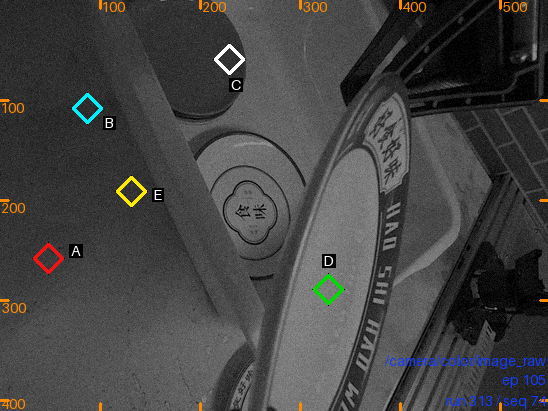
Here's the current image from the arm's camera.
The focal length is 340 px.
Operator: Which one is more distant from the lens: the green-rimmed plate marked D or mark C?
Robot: mark C
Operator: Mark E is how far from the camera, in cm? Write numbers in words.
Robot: thirty-seven centimetres
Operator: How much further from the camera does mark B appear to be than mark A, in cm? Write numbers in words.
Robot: five centimetres
